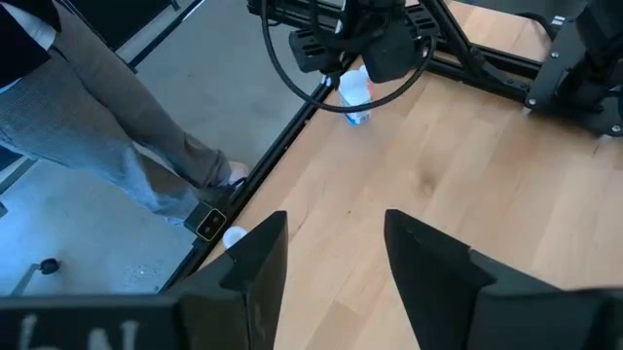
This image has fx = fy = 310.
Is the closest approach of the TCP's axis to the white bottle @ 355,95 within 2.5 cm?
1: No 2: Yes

1: No

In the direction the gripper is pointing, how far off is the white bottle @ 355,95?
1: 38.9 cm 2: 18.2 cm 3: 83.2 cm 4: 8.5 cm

1: 38.9 cm

